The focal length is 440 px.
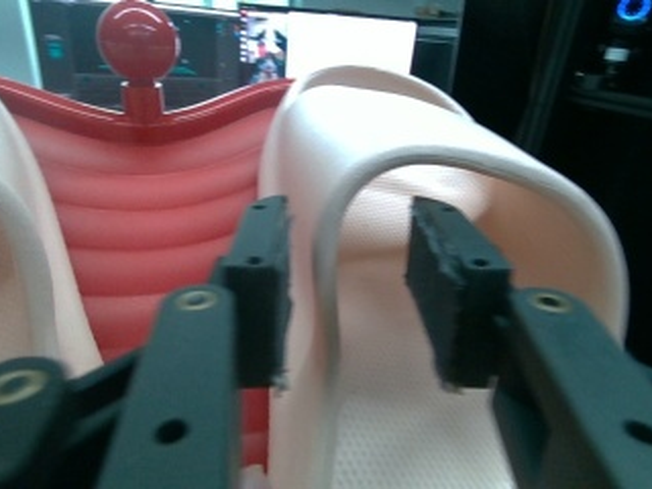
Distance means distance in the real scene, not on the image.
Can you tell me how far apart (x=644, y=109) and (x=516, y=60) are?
376mm

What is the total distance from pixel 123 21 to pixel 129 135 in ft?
0.148

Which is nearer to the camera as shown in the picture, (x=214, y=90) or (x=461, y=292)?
(x=461, y=292)

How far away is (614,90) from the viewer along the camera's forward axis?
108.3cm

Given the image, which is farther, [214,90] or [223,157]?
[214,90]

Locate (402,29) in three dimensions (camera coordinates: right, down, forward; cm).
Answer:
(25.6, -72.1, 147.6)

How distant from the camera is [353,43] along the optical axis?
1508mm

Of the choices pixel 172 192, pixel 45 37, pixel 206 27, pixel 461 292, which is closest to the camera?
pixel 461 292

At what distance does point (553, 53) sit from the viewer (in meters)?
1.165

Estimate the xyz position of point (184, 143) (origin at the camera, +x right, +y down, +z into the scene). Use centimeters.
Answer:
(-6.5, -4.6, 20.1)

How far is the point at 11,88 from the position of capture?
0.582ft

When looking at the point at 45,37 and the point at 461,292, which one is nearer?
the point at 461,292

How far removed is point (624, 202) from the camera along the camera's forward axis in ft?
3.641

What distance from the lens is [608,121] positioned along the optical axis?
1.112 m

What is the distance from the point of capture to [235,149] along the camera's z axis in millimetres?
208

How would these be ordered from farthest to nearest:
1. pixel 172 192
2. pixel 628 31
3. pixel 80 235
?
pixel 628 31
pixel 172 192
pixel 80 235

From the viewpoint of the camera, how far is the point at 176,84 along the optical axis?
1.460 metres

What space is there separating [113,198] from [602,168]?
126.4 cm

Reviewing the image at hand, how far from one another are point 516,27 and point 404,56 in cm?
37.4

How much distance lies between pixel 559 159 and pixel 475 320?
1344 millimetres

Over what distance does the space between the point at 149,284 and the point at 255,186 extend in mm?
63

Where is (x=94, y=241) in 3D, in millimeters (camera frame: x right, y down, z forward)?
(-89, -1, 168)

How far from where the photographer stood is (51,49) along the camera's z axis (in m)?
1.218
